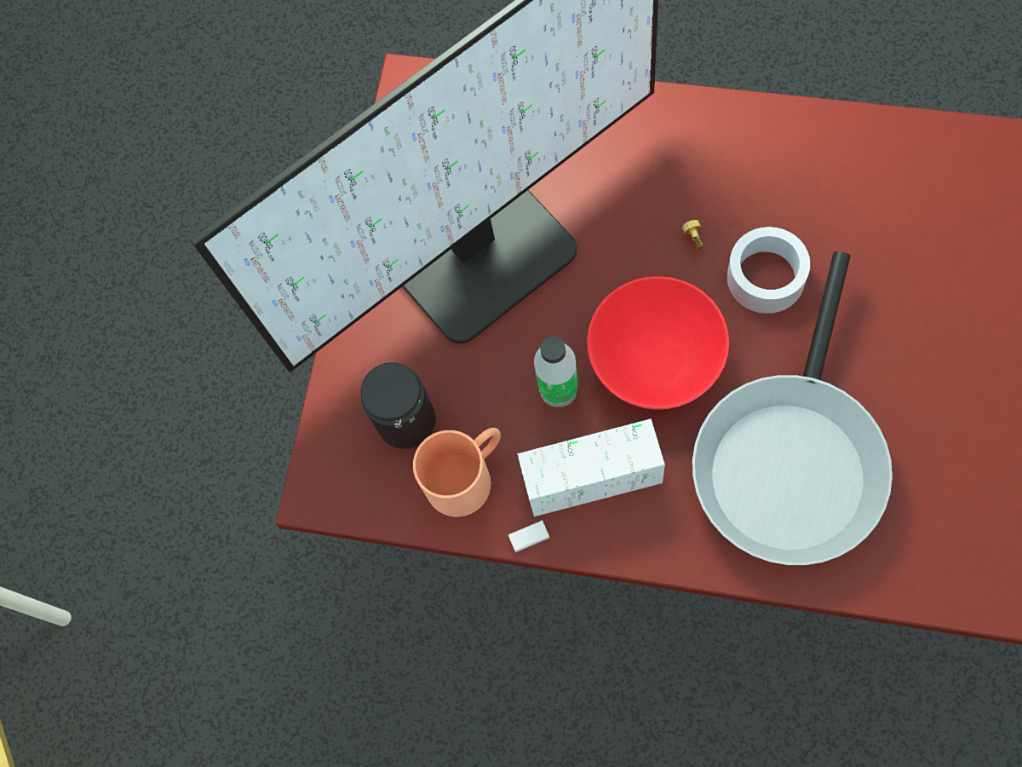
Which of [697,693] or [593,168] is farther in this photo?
[697,693]

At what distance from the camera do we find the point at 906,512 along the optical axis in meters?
1.540

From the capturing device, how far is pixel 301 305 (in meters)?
1.454

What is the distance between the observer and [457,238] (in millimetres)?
1592

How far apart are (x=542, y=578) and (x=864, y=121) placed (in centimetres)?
98.2

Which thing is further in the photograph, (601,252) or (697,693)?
(697,693)

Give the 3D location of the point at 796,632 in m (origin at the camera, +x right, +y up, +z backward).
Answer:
(0.498, -0.434, -2.176)

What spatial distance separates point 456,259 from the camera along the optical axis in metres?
1.692

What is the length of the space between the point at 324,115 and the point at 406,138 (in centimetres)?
133.4

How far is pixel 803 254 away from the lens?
5.287 feet

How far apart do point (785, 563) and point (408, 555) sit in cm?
94.9

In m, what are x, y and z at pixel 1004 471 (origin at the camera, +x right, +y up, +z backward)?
(0.611, -0.109, -1.546)

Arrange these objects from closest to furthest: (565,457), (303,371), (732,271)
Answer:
1. (565,457)
2. (732,271)
3. (303,371)

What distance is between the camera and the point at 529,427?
161.7 centimetres

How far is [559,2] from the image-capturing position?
1323mm

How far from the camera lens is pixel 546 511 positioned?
5.146 ft

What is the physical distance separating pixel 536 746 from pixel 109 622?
81.1cm
